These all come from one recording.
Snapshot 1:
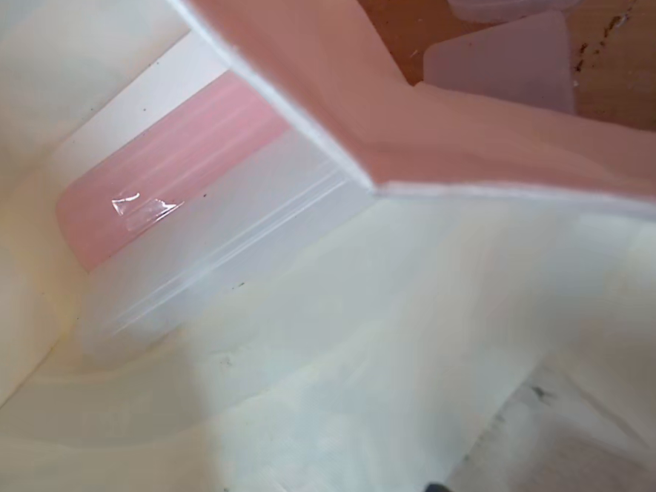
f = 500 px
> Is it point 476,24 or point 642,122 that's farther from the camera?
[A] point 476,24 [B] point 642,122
A
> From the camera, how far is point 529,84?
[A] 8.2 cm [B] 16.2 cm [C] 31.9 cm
C
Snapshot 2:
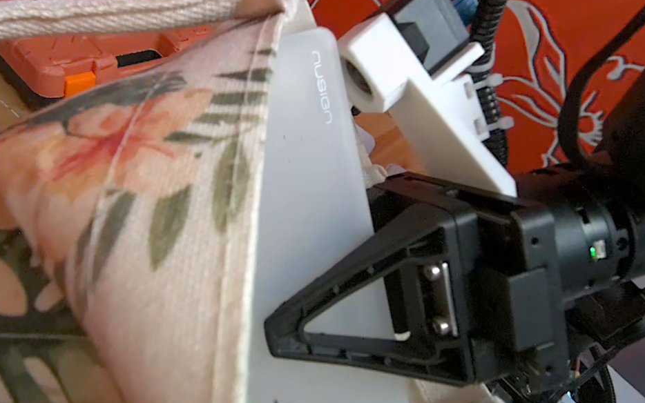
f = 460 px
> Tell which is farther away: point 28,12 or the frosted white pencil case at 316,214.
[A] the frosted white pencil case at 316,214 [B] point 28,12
A
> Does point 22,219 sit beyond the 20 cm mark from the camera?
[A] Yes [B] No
B
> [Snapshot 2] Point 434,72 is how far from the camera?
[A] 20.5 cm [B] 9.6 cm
A
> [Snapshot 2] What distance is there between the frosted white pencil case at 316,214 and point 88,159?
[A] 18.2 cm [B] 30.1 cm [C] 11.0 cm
C
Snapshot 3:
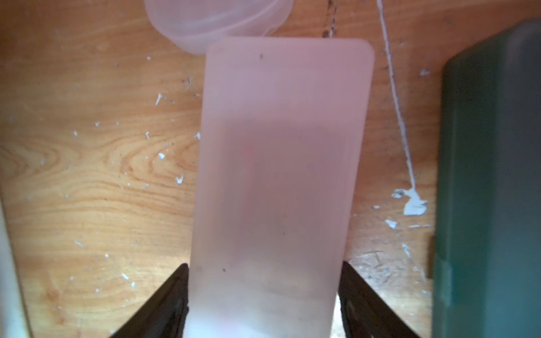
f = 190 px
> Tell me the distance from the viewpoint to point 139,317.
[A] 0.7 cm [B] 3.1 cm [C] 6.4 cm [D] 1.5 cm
C
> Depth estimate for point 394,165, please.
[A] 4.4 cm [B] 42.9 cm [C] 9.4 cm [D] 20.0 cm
C
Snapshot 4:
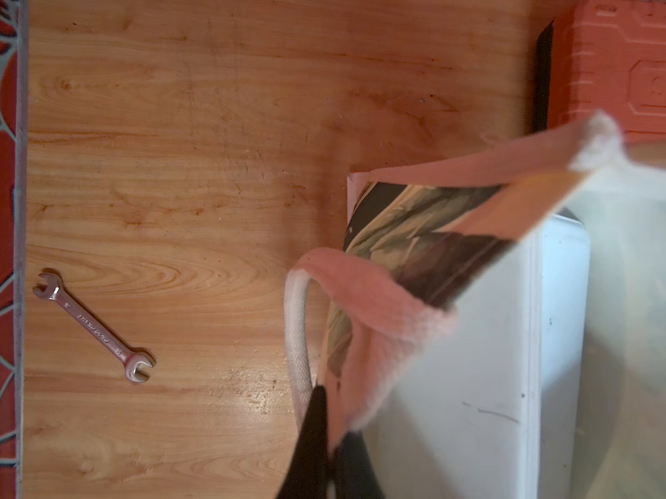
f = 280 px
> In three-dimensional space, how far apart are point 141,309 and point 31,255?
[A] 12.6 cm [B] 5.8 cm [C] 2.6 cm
A
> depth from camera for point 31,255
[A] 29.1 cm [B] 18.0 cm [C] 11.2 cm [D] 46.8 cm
A
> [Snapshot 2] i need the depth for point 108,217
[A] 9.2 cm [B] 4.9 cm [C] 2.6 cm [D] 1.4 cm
A
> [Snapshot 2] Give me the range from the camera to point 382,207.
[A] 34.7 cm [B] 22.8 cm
B
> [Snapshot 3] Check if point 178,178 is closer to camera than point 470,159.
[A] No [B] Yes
A
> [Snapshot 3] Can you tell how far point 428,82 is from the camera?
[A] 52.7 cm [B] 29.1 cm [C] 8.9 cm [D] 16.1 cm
C
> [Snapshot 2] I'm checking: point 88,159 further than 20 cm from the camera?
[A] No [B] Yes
A
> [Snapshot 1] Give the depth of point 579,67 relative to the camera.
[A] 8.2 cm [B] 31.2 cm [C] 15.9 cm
B
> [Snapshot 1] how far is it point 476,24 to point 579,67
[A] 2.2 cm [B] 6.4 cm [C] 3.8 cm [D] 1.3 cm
B
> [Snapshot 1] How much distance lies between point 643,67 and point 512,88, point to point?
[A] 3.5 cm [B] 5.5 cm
B
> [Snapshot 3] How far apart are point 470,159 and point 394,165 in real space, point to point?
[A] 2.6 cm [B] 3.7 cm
A
